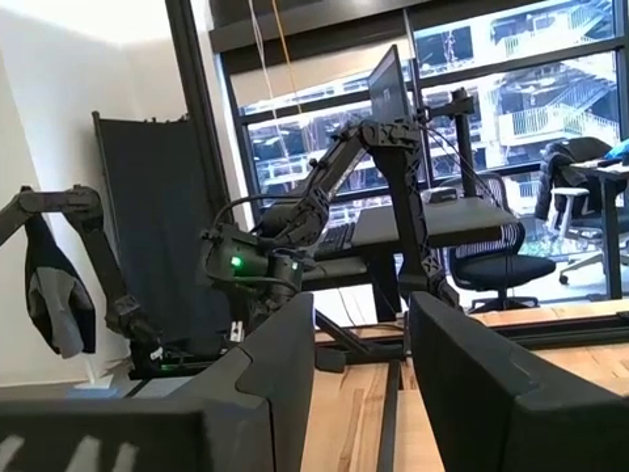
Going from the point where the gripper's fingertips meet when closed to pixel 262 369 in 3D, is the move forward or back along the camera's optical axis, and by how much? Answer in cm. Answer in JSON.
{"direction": "back", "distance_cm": 4.3}

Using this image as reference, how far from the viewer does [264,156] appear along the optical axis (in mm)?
3939

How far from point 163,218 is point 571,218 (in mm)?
3186

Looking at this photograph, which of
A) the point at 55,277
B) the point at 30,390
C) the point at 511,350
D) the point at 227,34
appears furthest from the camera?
the point at 227,34

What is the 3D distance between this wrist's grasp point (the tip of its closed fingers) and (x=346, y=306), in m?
1.167

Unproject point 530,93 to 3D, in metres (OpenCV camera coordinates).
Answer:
(1.752, -1.155, 3.383)

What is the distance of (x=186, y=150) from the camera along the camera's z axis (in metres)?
3.623

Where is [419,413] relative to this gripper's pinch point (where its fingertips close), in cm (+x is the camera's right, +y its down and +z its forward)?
(13.9, 23.9, 50.1)

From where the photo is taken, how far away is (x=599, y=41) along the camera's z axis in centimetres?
320.0

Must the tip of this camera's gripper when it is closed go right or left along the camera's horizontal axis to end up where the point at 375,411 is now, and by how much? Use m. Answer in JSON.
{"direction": "right", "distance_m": 0.079}

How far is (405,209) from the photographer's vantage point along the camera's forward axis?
0.718 metres

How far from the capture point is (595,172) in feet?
8.005

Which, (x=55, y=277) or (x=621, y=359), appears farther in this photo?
(x=55, y=277)

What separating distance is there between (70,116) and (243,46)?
5.006 feet

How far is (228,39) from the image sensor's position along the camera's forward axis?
12.345ft

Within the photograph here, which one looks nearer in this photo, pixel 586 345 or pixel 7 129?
pixel 586 345

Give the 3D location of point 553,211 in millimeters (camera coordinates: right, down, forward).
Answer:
(1906, -193, 3312)

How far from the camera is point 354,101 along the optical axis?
365.8 centimetres

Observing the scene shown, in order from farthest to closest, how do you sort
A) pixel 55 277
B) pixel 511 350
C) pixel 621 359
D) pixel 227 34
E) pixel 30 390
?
pixel 227 34, pixel 30 390, pixel 55 277, pixel 621 359, pixel 511 350

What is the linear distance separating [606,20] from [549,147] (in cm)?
104.1

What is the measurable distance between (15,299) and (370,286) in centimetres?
293.3

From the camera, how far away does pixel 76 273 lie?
2795mm

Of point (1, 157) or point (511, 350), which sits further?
point (1, 157)

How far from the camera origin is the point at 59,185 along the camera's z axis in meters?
2.997

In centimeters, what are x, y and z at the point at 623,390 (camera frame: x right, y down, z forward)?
(42.8, 21.3, 56.9)

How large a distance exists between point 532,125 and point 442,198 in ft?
7.783

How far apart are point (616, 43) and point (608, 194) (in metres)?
1.408
